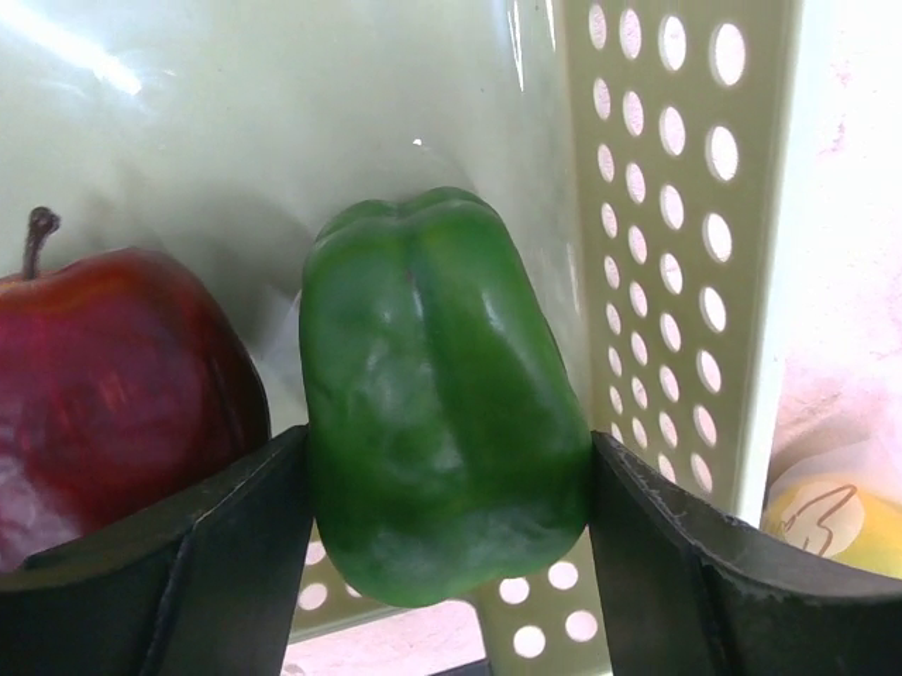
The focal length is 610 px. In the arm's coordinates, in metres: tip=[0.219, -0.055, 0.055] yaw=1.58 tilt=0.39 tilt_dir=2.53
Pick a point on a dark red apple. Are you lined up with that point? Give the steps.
Dark red apple: at (69, 387)
Going straight down, the gripper lands at: (452, 441)
Error right in the image ≈ -0.073 m
Error up in the image ≈ 0.033 m
Image right, in the arm's axes = (cos(yaw), sin(yaw)) = (cos(1.58), sin(1.58)) = (-0.009, 1.000)
Image up, in the arm's axes = (-sin(yaw), cos(yaw)) = (-1.000, -0.009)
Move = error right · image right + error up · image up = -0.073 · (-0.009, 1.000) + 0.033 · (-1.000, -0.009) = (-0.032, -0.073) m
Goal = tip + move = (0.219, -0.055) + (-0.032, -0.073) = (0.187, -0.128) m
Distance to move = √((-0.032)² + (-0.073)²) = 0.080 m
Lined up (within 0.02 m)? 0.080 ≥ 0.02, so no
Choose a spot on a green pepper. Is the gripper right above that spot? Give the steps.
Green pepper: at (447, 423)
Going straight down, the gripper lands at: (452, 441)
Error right in the image ≈ -0.004 m
Error up in the image ≈ 0.020 m
Image right, in the arm's axes = (cos(yaw), sin(yaw)) = (cos(1.58), sin(1.58)) = (-0.009, 1.000)
Image up, in the arm's axes = (-sin(yaw), cos(yaw)) = (-1.000, -0.009)
Move = error right · image right + error up · image up = -0.004 · (-0.009, 1.000) + 0.020 · (-1.000, -0.009) = (-0.020, -0.004) m
Goal = tip + move = (0.219, -0.055) + (-0.020, -0.004) = (0.199, -0.059) m
Distance to move = √((-0.020)² + (-0.004)²) = 0.02040 m
Lined up (within 0.02 m)? 0.02040 ≥ 0.02, so no
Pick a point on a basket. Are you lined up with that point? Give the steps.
Basket: at (223, 116)
Going straight down, the gripper lands at: (452, 441)
Error right in the image ≈ -0.044 m
Error up in the image ≈ 0.070 m
Image right, in the arm's axes = (cos(yaw), sin(yaw)) = (cos(1.58), sin(1.58)) = (-0.009, 1.000)
Image up, in the arm's axes = (-sin(yaw), cos(yaw)) = (-1.000, -0.009)
Move = error right · image right + error up · image up = -0.044 · (-0.009, 1.000) + 0.070 · (-1.000, -0.009) = (-0.070, -0.045) m
Goal = tip + move = (0.219, -0.055) + (-0.070, -0.045) = (0.149, -0.100) m
Distance to move = √((-0.070)² + (-0.045)²) = 0.083 m
Lined up (within 0.02 m)? 0.083 ≥ 0.02, so no
